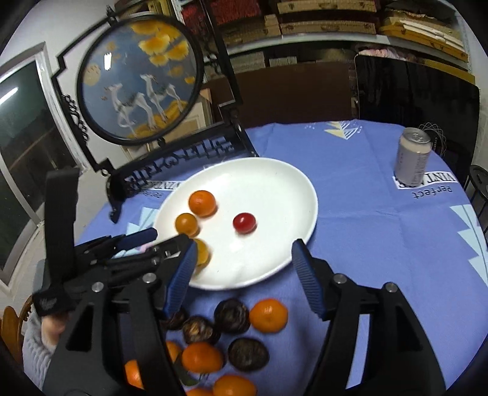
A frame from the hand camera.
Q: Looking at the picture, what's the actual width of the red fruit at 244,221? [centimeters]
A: Around 3.1cm.
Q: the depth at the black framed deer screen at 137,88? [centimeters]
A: Around 30.1cm.
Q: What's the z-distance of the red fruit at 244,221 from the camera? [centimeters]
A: Around 24.7cm.
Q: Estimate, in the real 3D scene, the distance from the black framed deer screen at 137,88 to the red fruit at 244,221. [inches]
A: Around 13.6in.
